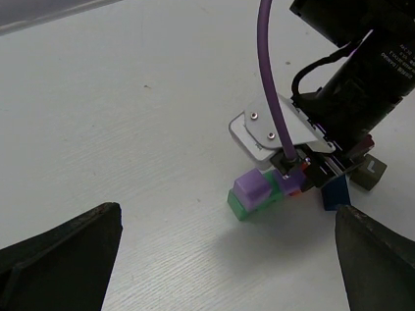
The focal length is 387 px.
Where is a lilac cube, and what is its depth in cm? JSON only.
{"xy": [252, 187], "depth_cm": 40.1}
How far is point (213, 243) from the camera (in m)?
0.431
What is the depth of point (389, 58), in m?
0.282
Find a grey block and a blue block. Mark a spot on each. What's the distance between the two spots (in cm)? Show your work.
Grey block: pixel (372, 173), depth ≈ 46.3 cm
Blue block: pixel (335, 193), depth ≈ 46.1 cm
Difference in the image plane ≈ 5.1 cm
Depth difference = 46.3 − 46.1 = 0.2 cm
Total distance = √(difference in the image plane² + depth difference²) = √(5.1² + 0.2²) = 5.1 cm
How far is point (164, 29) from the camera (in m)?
0.569
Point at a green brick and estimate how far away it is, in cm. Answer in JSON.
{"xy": [247, 210], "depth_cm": 41.6}
